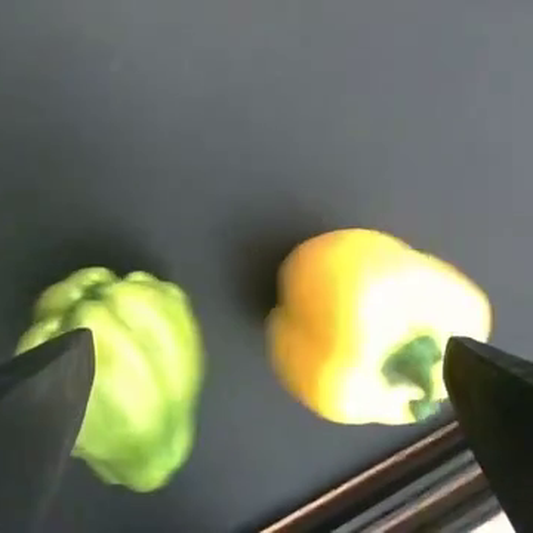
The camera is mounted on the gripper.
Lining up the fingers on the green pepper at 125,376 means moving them 46 mm to the left and 34 mm down.
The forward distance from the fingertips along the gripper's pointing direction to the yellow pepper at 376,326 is 59 mm.
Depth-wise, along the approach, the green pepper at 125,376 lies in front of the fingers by 41 mm.
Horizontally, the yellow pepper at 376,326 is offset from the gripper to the right.
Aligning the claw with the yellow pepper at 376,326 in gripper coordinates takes 42 mm to the right and 24 mm down.
